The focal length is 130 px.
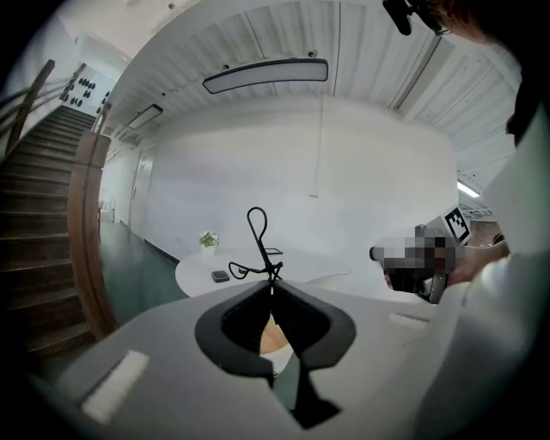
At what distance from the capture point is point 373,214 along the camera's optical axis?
1.105 meters

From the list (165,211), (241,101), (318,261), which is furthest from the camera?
(165,211)

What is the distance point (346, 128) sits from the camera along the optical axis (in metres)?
1.156

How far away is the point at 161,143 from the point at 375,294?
13.741 feet

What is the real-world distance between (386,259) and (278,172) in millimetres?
1319

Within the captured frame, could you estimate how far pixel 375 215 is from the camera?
1098 mm

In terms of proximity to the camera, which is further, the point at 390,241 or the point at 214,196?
the point at 214,196

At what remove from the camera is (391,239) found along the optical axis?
1.048 m

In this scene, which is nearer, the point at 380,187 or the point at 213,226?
the point at 380,187

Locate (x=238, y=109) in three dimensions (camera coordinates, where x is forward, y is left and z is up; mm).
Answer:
(1489, 475, 1536)

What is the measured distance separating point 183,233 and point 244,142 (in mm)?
1551

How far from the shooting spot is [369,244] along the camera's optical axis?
1.116m

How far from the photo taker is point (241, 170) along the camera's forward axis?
1465mm

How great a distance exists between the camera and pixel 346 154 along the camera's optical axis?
1.166 meters

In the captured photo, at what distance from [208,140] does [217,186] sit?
75.9 cm

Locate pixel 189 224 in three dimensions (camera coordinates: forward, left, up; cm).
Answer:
(167.7, 118.4, -9.9)

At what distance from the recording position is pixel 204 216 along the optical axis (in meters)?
1.603
